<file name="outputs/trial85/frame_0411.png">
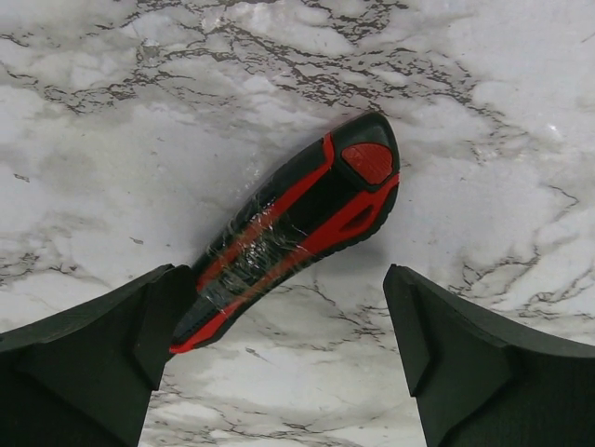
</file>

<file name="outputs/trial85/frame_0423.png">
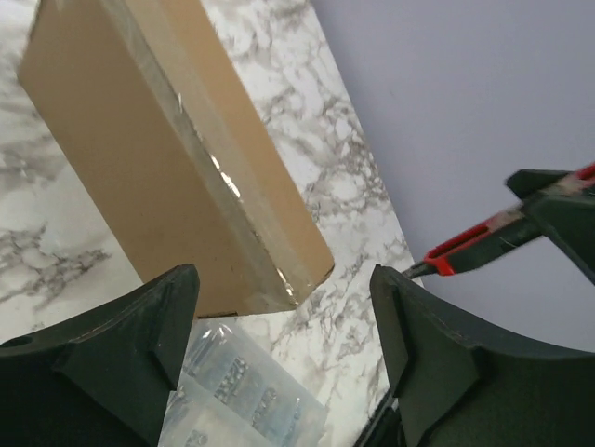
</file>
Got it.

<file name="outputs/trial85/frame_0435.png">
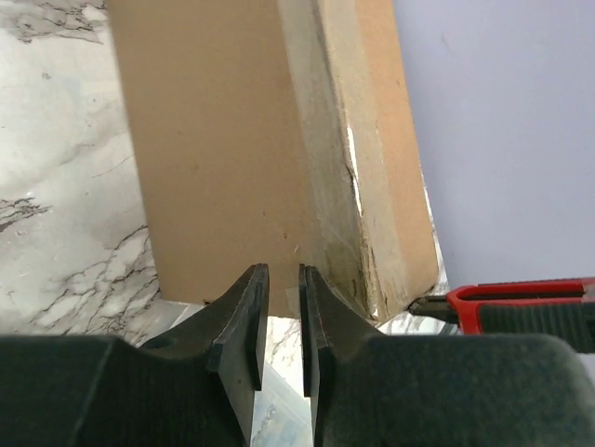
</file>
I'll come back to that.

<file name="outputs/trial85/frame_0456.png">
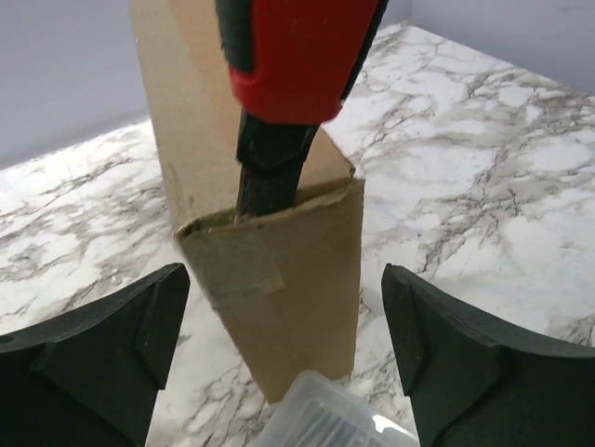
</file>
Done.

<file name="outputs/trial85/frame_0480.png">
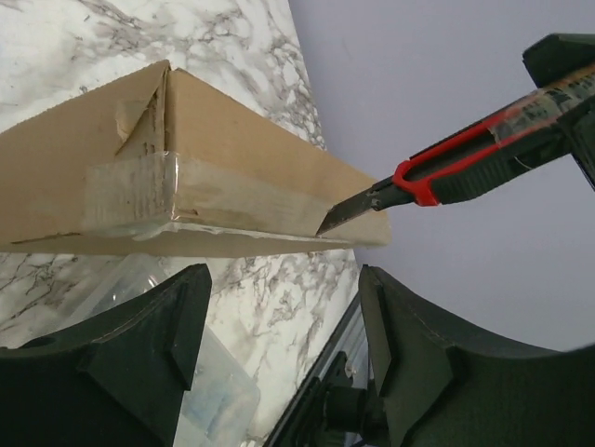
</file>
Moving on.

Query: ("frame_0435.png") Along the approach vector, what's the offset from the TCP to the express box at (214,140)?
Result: About 76 millimetres.
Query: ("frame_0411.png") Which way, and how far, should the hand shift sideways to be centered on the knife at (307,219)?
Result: Right: 9 millimetres.
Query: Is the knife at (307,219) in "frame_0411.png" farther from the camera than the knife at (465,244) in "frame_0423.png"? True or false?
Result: False.
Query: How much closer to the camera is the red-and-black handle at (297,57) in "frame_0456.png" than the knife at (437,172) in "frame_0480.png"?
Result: 86 millimetres.
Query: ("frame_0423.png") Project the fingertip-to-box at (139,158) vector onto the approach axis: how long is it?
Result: About 125 millimetres.
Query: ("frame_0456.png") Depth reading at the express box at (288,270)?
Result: About 135 millimetres.
